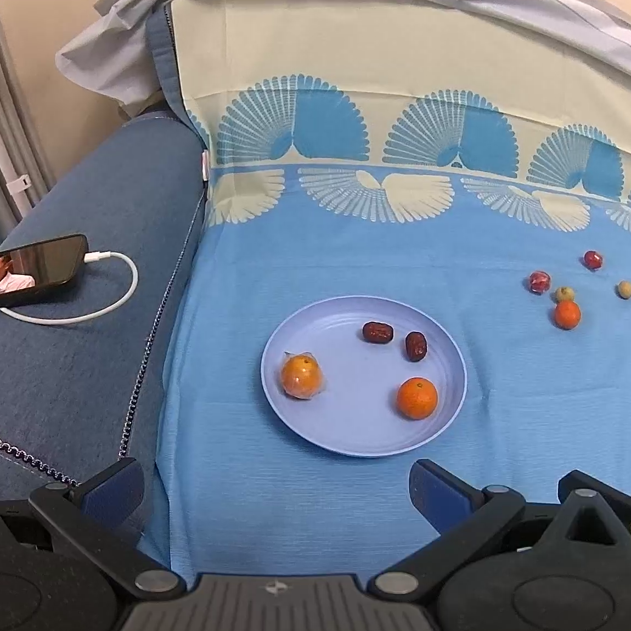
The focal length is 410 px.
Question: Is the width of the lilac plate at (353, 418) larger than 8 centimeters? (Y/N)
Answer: Y

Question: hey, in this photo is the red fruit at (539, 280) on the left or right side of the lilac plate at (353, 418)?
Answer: right

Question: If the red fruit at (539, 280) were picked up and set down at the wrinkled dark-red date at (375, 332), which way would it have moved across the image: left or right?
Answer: left

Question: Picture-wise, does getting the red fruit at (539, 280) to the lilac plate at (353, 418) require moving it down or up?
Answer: down

